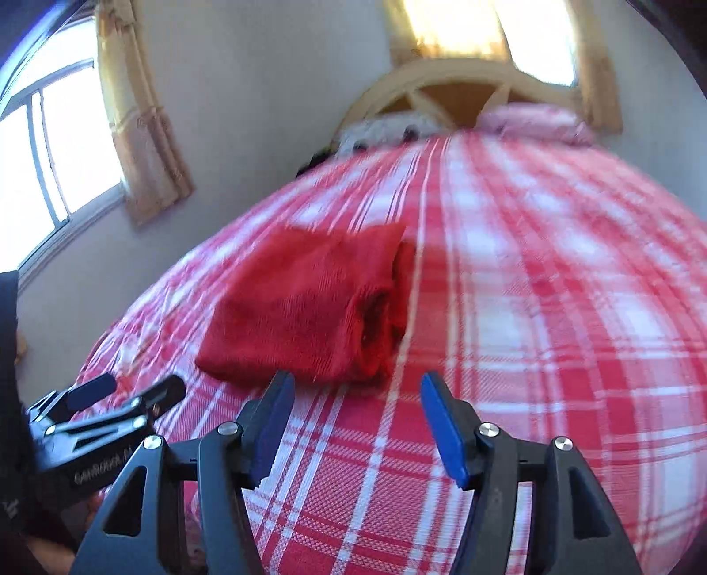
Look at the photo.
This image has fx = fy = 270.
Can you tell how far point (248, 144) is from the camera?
That's 161.3 cm.
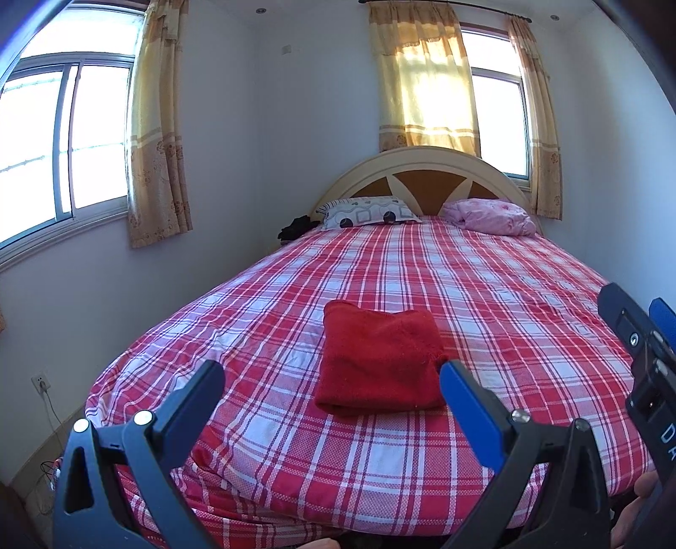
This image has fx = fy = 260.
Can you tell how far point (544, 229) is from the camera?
That's 151.4 cm.
